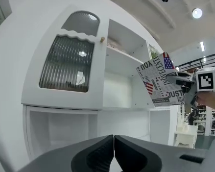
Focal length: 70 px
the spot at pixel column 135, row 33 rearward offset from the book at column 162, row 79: 28 cm.
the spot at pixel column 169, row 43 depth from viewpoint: 379 cm.
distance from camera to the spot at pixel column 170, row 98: 28 cm.
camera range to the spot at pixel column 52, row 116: 38 cm.
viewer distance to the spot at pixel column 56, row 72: 24 cm.
